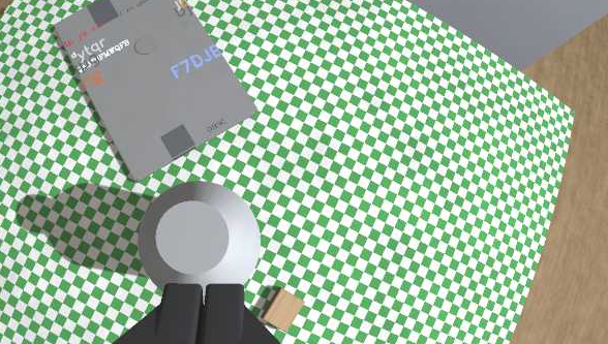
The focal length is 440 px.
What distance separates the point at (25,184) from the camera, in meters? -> 0.35 m
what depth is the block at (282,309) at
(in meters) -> 0.36 m
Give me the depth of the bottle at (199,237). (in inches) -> 7 in
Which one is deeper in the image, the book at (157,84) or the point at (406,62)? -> the point at (406,62)
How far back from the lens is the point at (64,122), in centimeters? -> 37 cm
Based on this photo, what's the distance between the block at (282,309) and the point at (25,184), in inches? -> 10 in
